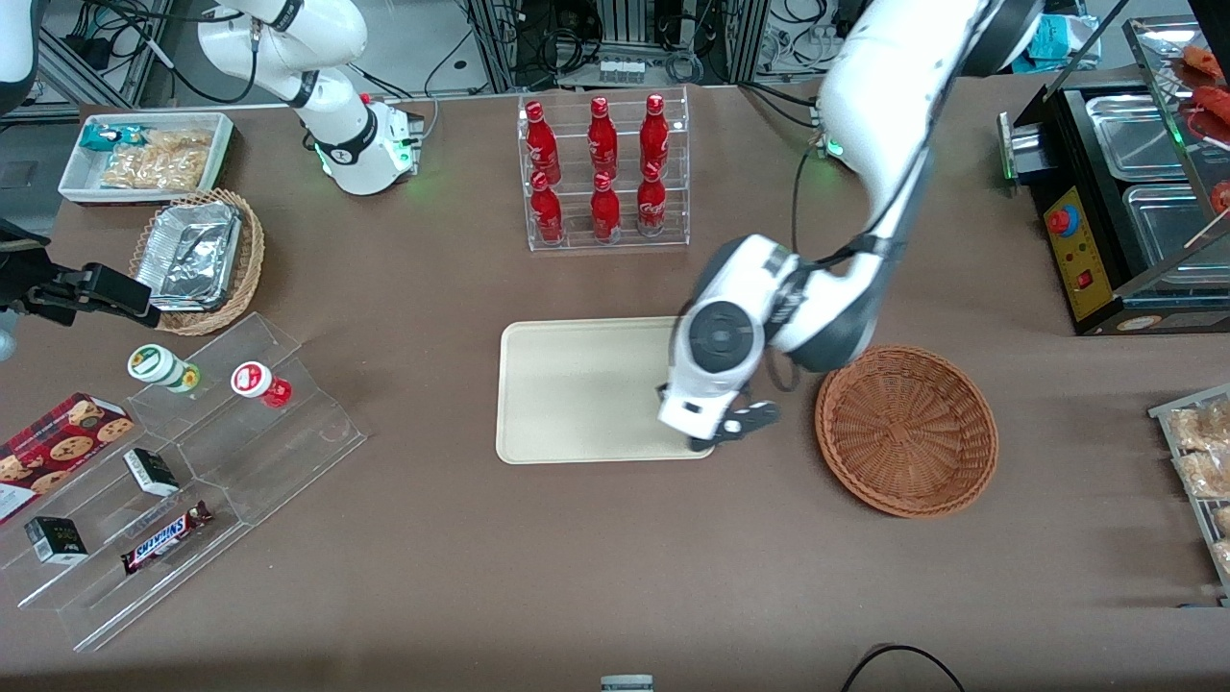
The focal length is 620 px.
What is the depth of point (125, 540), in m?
1.045
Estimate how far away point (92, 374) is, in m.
1.176
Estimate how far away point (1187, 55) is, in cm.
101.1
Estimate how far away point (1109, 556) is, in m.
0.977
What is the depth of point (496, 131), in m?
1.357
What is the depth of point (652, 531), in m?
1.027
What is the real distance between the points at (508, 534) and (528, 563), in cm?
5.7
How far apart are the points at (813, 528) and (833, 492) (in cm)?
6.9
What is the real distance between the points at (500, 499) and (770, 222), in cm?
73.7
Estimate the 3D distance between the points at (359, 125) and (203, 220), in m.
0.379
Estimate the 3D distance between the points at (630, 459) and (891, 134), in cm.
65.9
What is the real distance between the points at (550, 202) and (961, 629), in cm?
96.6
